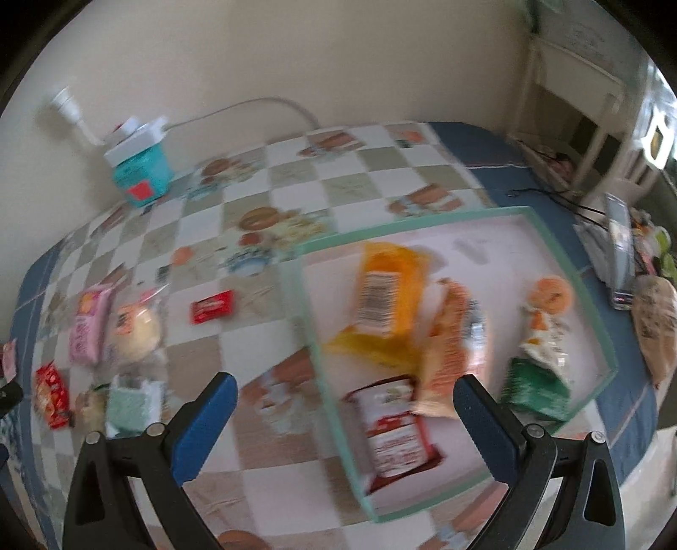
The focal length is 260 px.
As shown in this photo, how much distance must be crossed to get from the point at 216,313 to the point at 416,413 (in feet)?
0.613

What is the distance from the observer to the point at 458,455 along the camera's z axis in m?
0.164

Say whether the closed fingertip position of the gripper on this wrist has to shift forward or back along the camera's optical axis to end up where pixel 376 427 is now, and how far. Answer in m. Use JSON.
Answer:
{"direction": "forward", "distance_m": 0.027}

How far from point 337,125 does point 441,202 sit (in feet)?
0.839

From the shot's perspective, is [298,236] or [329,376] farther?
[298,236]

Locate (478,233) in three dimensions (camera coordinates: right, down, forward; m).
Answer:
(0.158, -0.076, 0.267)

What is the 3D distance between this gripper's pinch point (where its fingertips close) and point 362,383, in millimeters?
74

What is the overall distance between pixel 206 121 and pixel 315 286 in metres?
0.349

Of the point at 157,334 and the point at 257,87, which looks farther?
the point at 257,87

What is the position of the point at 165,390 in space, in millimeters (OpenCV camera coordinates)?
(-167, 87, 192)

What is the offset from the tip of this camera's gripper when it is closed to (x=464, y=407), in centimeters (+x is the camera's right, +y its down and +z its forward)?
(4.8, 0.7, -3.9)

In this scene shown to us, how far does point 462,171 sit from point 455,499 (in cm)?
40.3

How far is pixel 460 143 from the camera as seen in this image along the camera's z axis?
374 millimetres

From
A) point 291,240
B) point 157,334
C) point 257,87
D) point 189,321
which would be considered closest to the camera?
point 157,334

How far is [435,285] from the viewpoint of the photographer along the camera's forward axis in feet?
0.771

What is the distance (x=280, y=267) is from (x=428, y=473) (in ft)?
0.747

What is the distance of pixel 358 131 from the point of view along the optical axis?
1.211 ft

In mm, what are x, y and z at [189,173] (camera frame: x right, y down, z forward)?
(-264, -216, 354)

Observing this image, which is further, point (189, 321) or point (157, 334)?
point (189, 321)

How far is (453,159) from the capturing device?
1.117 feet

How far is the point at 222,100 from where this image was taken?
11.38 inches

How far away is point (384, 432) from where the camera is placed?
15.4cm

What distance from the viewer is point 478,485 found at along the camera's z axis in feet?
0.491

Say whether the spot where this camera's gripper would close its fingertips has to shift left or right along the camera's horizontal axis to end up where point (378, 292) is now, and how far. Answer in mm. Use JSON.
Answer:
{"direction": "right", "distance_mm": 25}

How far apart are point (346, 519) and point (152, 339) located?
226 millimetres

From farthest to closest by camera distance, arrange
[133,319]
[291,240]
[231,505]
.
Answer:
[291,240] > [133,319] > [231,505]

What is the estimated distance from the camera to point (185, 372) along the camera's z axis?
0.661 feet
